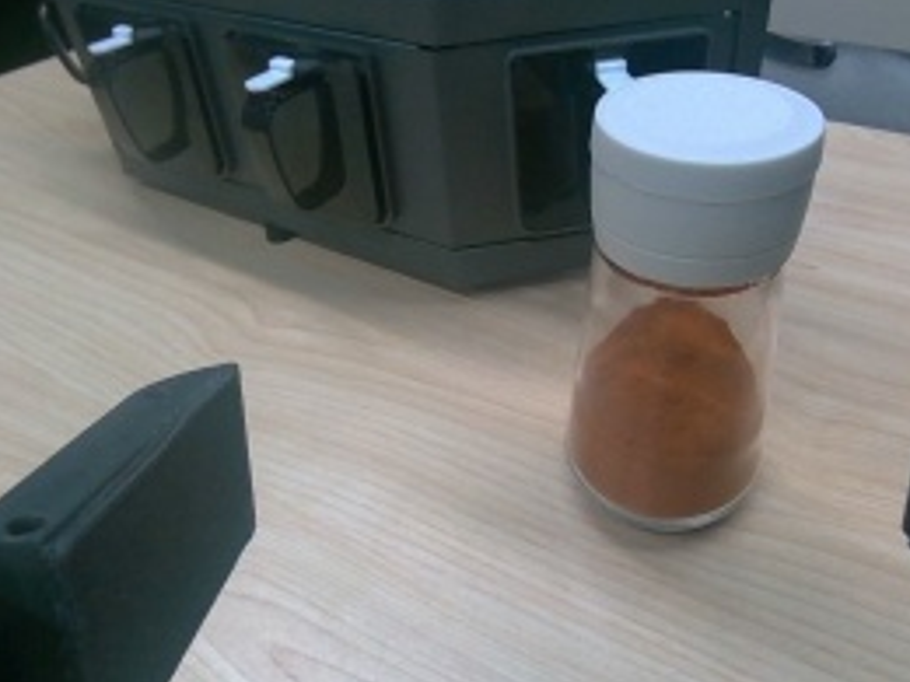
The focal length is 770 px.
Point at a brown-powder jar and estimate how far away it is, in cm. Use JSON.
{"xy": [708, 138], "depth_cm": 20.6}
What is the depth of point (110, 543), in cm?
6.9
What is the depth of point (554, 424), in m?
0.33
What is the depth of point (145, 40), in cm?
42.6
